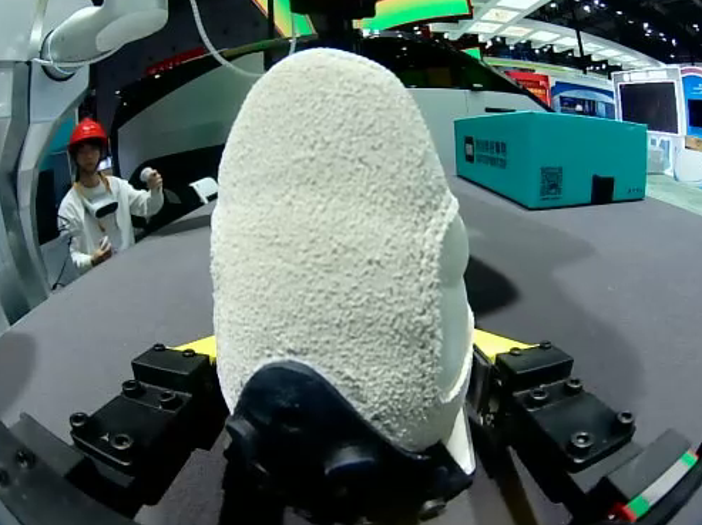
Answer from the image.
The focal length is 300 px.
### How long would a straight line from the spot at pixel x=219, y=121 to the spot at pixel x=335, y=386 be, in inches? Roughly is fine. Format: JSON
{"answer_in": 112}

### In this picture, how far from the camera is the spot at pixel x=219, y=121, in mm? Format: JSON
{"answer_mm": 2308}

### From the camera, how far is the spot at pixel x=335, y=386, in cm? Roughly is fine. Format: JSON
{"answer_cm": 5}

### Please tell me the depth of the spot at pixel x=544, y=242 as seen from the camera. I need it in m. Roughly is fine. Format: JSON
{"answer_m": 0.27}

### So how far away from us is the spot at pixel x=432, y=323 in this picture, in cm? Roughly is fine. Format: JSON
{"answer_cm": 6}

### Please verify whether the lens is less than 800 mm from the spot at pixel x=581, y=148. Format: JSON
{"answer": true}

